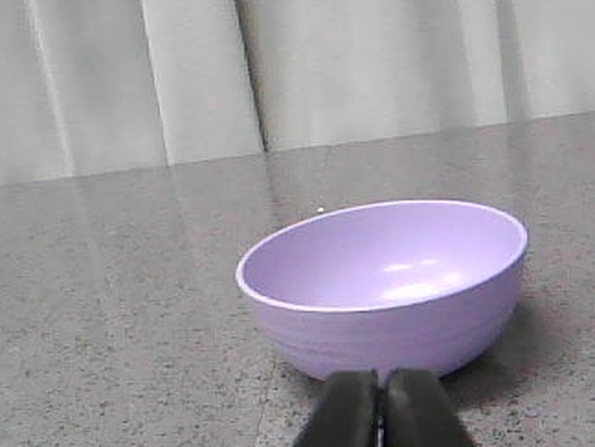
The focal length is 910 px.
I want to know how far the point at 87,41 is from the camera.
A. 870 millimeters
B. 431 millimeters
A. 870 millimeters

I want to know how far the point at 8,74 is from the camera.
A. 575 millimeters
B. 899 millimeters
B. 899 millimeters

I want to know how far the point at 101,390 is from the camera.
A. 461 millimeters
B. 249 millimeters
A. 461 millimeters

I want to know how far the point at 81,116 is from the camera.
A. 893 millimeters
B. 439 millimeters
A. 893 millimeters

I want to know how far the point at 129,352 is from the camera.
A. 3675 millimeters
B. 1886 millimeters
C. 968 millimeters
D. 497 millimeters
D. 497 millimeters

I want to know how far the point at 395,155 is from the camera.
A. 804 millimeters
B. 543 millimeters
A. 804 millimeters

